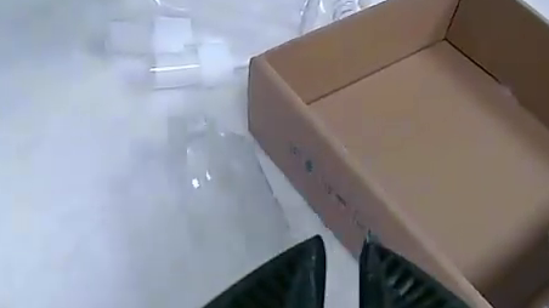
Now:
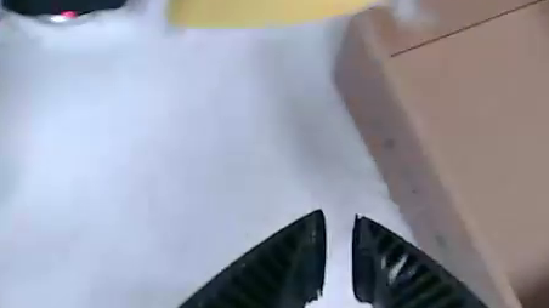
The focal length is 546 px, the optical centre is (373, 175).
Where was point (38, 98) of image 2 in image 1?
out of view
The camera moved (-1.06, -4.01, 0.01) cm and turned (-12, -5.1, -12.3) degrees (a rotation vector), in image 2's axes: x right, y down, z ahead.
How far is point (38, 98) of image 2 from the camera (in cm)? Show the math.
Match in image 1: out of view, so can't triangulate
Estimated depth ≈ 24.5 cm
